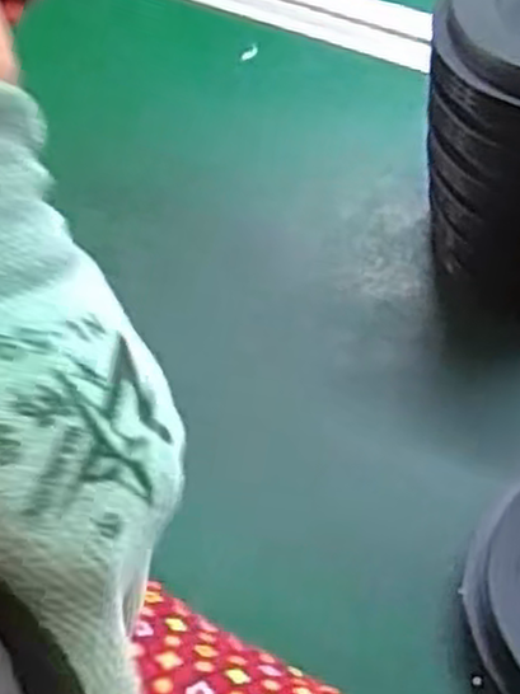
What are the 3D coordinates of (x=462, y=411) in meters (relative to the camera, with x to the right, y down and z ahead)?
(0.092, 0.029, 0.439)

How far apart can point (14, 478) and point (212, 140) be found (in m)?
0.383

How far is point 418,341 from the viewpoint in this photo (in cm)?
46.1

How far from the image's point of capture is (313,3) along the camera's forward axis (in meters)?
0.580

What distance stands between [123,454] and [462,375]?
28.3cm

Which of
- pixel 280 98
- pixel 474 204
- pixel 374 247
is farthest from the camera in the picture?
pixel 280 98

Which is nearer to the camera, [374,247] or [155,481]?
[155,481]

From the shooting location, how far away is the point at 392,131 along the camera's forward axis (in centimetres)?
52.7

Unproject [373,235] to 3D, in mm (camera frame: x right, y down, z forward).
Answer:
(57, -57, 492)

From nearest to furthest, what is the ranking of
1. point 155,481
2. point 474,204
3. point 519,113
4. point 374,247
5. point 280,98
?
point 155,481, point 519,113, point 474,204, point 374,247, point 280,98

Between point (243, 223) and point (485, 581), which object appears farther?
point (243, 223)

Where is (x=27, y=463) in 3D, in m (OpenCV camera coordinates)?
(-0.040, 0.020, 0.177)

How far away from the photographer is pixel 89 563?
0.592ft

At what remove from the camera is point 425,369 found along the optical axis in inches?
17.85

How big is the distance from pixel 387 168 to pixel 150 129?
0.131 metres

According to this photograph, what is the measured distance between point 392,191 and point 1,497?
369 mm

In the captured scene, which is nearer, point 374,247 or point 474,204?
point 474,204

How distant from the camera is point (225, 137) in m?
0.533

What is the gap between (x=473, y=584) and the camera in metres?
0.380

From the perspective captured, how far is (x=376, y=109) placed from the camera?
1.761 ft

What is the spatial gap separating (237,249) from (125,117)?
0.110 m

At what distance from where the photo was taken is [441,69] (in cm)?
40.4

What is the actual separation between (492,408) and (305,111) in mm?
207
